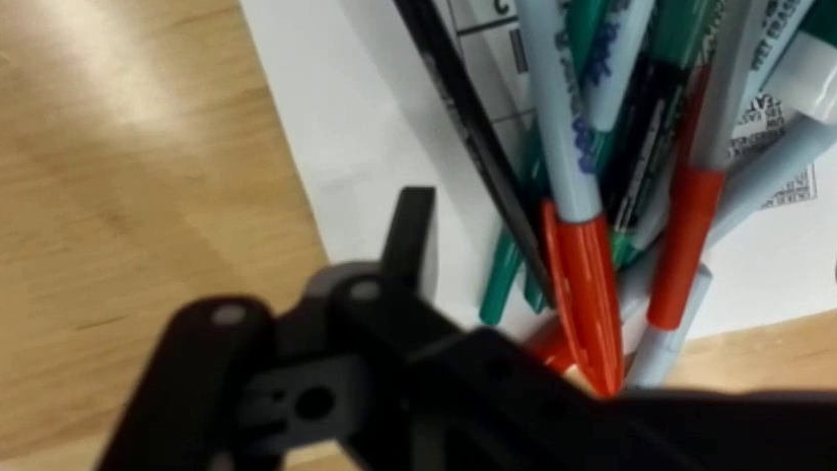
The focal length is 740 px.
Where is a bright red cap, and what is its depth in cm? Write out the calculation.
Pixel: (575, 241)
Endpoints: (557, 301), (616, 292)
Span in the image = √((616 − 557)² + (301 − 292)²) = 60 px
True span ≈ 1.4 cm
Distance = focal length × true span / span in the image = 740 × 1.4 / 60 = 17.3 cm
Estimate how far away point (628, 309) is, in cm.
19.4
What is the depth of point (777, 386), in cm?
22.9
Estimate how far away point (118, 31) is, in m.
0.166
